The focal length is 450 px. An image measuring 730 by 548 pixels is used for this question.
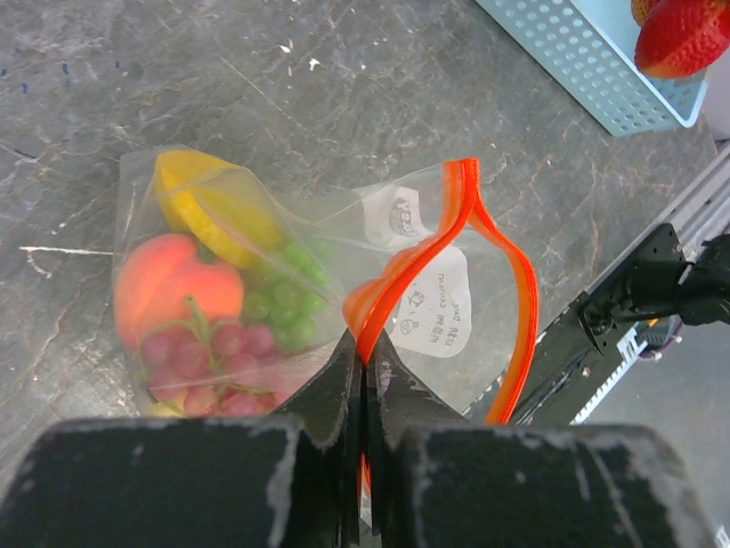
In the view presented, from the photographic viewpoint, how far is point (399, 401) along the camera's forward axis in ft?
0.274

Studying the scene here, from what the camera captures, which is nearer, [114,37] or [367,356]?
[367,356]

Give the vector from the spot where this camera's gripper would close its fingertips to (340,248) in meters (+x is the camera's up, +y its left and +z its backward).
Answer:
(0.040, 0.024, -0.225)

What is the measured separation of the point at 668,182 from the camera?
1.927 feet

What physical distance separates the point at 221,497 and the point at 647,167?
2.187ft

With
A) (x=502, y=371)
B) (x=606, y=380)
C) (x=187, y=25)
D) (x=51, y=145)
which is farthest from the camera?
(x=606, y=380)

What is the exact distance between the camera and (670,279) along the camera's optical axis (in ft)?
1.599

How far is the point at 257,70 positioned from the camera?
35.1 centimetres

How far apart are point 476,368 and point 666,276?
0.245 m

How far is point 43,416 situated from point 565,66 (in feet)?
1.805

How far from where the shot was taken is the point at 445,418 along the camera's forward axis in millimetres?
74

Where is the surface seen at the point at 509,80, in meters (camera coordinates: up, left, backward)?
(0.202, -0.144, -0.463)

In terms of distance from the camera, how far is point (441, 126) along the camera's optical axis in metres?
0.428

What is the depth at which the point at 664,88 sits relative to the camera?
0.509 m

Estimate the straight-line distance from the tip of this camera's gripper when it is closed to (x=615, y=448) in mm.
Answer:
119

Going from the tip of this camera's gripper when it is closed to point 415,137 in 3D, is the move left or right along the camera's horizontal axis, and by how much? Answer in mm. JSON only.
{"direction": "right", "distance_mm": 43}

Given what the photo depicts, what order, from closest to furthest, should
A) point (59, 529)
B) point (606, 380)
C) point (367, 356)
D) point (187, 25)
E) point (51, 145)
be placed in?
1. point (59, 529)
2. point (367, 356)
3. point (51, 145)
4. point (187, 25)
5. point (606, 380)

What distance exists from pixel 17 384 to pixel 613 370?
0.586 meters

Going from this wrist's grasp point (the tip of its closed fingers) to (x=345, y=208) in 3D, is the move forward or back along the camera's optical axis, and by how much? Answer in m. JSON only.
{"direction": "forward", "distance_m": 0.235}

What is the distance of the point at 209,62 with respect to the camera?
33.5 centimetres

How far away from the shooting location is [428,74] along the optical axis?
16.53 inches

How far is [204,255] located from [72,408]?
13.9 centimetres

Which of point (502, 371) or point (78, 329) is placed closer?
point (78, 329)

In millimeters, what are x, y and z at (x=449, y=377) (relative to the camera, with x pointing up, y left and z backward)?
(-103, -77, -440)

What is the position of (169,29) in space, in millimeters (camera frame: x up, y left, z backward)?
(179, 148, -323)

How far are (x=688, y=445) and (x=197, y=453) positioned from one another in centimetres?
77.4

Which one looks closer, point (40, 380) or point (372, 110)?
point (40, 380)
